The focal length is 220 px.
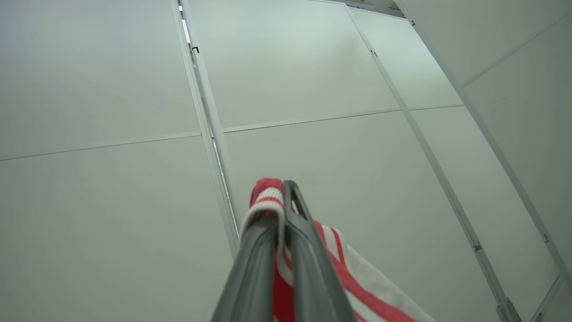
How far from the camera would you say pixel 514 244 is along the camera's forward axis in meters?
1.092

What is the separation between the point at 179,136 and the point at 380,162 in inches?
32.37

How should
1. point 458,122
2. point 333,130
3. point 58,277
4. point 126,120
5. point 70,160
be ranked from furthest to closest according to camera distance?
point 458,122, point 333,130, point 126,120, point 70,160, point 58,277

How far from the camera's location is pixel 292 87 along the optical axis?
37.49 inches

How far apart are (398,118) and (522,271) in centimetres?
100.0

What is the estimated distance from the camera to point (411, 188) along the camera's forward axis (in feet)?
3.270

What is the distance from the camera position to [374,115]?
107.8 centimetres

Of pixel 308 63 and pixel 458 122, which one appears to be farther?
pixel 458 122

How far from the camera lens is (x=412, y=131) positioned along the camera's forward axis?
113.6 cm

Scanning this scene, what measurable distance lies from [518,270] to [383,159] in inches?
35.66

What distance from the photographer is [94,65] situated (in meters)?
0.708

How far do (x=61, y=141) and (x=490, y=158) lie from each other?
200.9cm

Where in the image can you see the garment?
(268, 190)

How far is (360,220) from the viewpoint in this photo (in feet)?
2.776

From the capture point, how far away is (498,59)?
85.4cm

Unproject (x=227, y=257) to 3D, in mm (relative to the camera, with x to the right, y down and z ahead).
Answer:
(-175, 255, 648)

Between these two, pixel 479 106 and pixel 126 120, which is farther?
pixel 479 106

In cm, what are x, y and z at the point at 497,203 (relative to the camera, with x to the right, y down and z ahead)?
(115.6, 17.7, 116.1)
